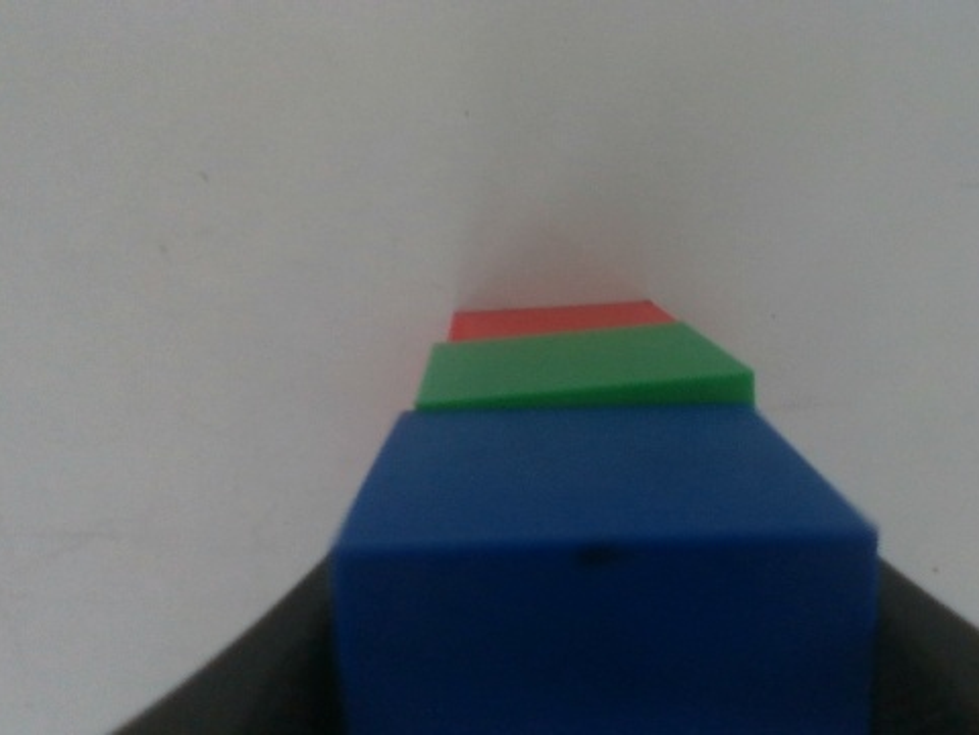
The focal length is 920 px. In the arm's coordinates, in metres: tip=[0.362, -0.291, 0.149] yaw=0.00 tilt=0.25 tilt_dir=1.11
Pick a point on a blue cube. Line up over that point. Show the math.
Blue cube: pixel (606, 560)
Where the gripper would land: (608, 594)
Error right in the image ≈ -0.003 m
Error up in the image ≈ 0.011 m
Image right, in the arm's axes = (cos(yaw), sin(yaw)) = (cos(0.00), sin(0.00)) = (1.000, 0.000)
Image up, in the arm's axes = (-sin(yaw), cos(yaw)) = (0.000, 1.000)
Move = error right · image right + error up · image up = -0.003 · (1.000, 0.000) + 0.011 · (0.000, 1.000) = (-0.003, 0.011) m
New position = tip + move = (0.362, -0.291) + (-0.003, 0.011) = (0.359, -0.280) m
Distance to move = √((-0.003)² + 0.011²) = 0.011 m
Lined up to begin with (within 0.02 m)? 0.011 < 0.02, so yes
